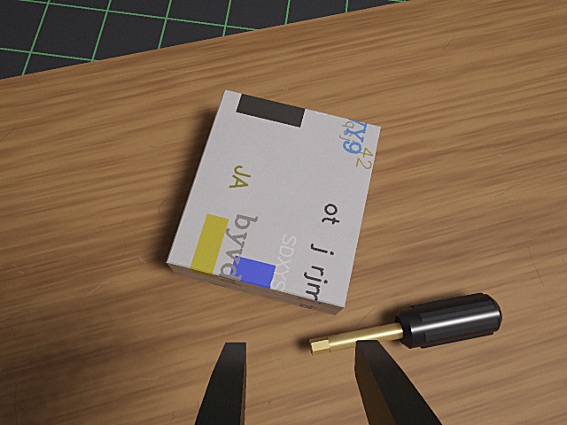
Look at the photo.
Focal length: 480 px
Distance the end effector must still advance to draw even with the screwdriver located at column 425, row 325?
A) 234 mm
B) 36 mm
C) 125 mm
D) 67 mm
C
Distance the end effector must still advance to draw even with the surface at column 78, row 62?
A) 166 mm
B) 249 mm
B
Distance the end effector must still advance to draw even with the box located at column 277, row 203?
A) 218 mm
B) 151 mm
B
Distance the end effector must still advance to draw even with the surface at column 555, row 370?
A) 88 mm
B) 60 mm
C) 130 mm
C
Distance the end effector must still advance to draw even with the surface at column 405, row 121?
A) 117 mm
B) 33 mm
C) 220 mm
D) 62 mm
C
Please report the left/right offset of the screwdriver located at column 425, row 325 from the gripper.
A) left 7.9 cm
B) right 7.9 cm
B
